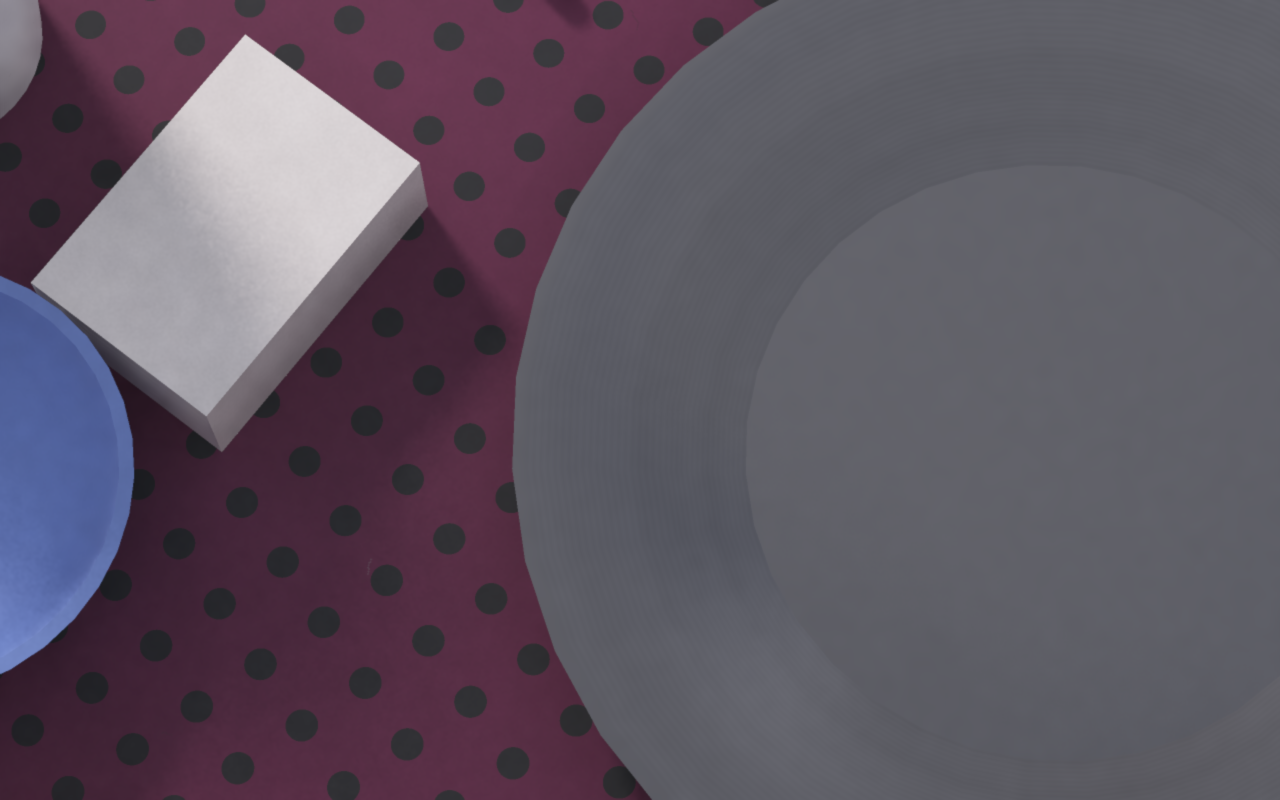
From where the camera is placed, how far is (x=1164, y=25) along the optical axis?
0.771 meters

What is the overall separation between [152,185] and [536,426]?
9.3cm

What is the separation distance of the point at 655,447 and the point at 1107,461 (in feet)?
0.305

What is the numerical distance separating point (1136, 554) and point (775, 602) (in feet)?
0.244

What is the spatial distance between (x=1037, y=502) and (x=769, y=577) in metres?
0.057

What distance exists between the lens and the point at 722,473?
2.467ft

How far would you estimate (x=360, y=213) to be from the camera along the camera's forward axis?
29.43 inches

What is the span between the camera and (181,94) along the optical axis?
78.3 centimetres

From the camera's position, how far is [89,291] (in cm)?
74.3

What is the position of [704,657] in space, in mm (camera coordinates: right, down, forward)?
(13, 52, 735)

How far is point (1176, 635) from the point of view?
74.3 centimetres

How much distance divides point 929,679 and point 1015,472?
47 millimetres

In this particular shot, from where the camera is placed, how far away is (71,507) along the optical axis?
75.0 cm

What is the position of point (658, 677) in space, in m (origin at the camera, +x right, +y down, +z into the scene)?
(0.004, 0.055, 0.731)

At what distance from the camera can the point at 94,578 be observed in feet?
2.387

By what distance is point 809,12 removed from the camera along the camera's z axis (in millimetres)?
769

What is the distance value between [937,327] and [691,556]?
7.2 cm

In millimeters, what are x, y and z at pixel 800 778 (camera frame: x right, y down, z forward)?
(32, 75, 727)
